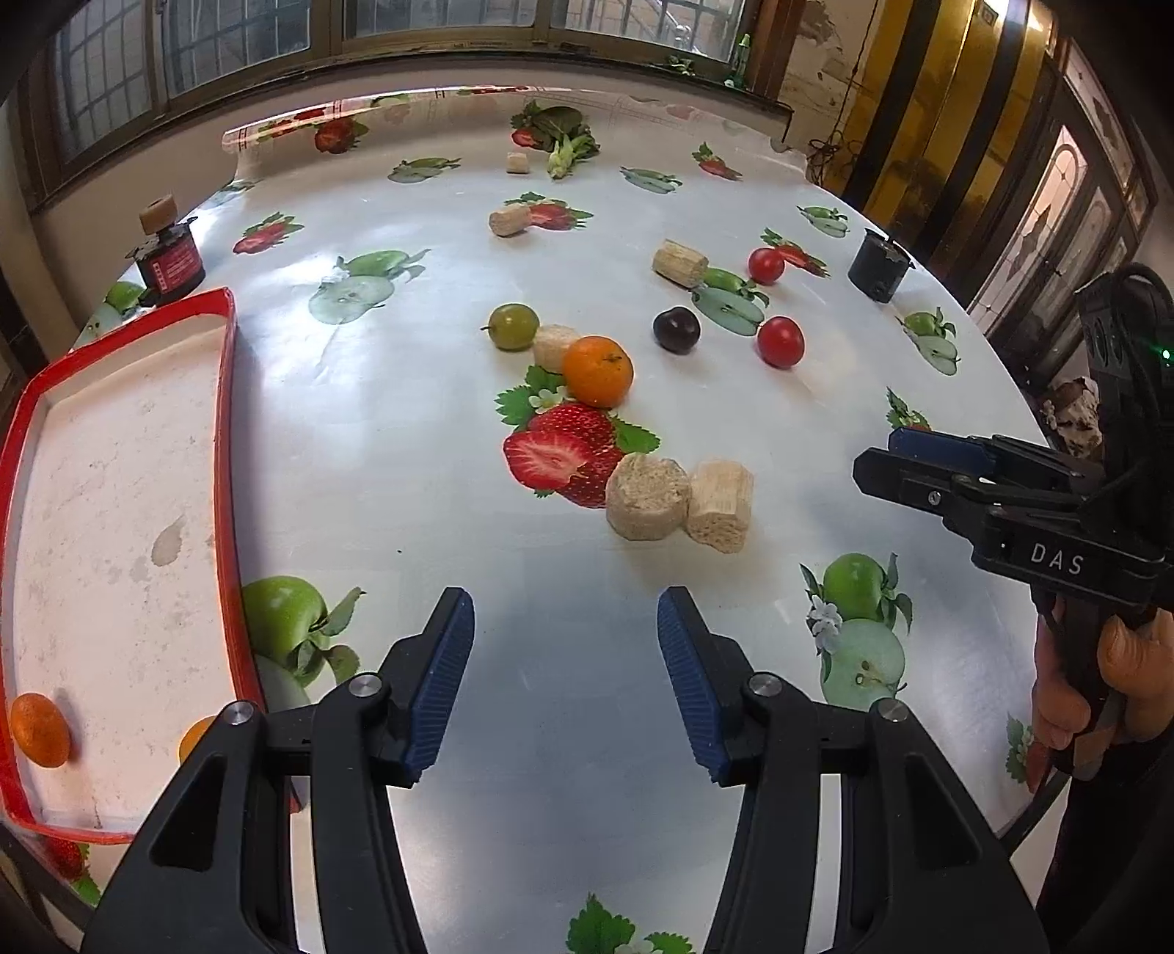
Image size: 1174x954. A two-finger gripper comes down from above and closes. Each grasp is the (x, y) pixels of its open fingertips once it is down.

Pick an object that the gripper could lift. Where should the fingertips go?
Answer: [[668, 456], [677, 565]]

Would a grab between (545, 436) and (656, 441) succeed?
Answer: No

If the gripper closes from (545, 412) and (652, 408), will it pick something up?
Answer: No

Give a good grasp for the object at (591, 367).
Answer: [[528, 381], [655, 391]]

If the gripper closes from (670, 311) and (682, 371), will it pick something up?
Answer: Yes

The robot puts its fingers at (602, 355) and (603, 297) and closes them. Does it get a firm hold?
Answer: No

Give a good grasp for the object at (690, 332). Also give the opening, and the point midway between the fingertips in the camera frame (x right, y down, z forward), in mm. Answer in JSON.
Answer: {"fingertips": [[636, 354], [707, 327]], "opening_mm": 66, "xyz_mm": [67, -86, 260]}

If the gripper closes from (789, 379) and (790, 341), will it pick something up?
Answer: Yes

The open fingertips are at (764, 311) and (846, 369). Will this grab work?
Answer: No

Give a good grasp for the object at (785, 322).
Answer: [[742, 330], [810, 374]]

